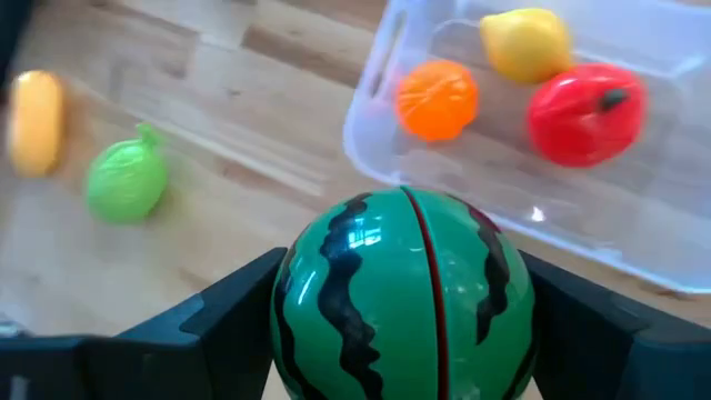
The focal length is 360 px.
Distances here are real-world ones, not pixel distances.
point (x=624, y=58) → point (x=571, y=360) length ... 0.25 m.
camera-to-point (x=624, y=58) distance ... 0.24 m.
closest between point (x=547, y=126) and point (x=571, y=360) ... Point (x=571, y=360).
